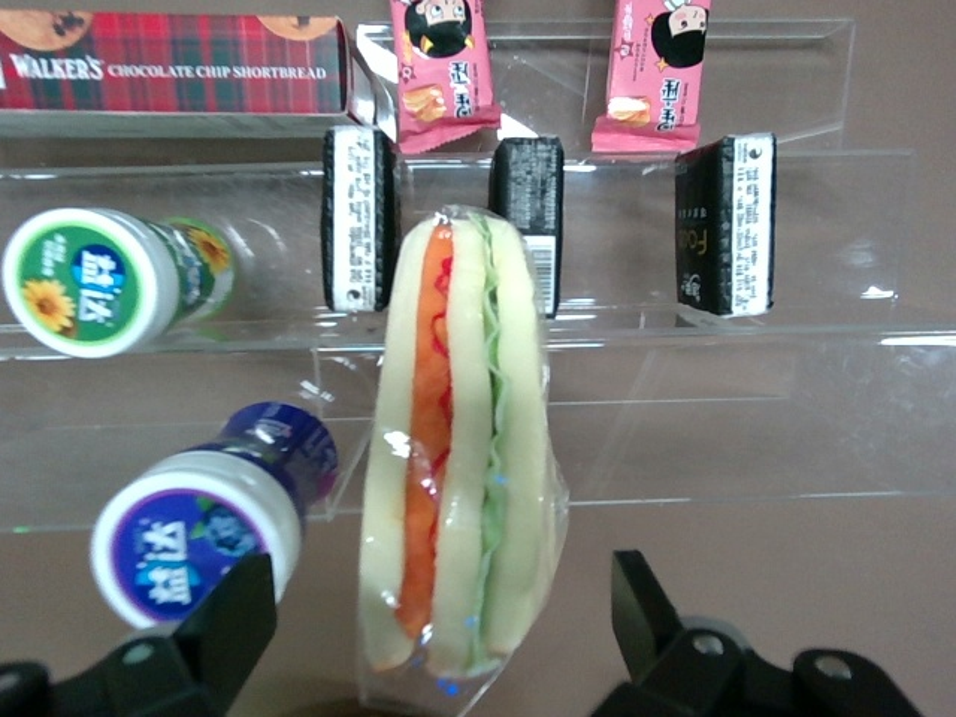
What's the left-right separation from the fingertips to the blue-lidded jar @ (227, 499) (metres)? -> 0.062 metres to the left.
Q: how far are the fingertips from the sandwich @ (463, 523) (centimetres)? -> Around 1.0 centimetres, I'd say.
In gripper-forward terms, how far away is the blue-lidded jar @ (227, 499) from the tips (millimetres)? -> 6 millimetres along the approach axis.
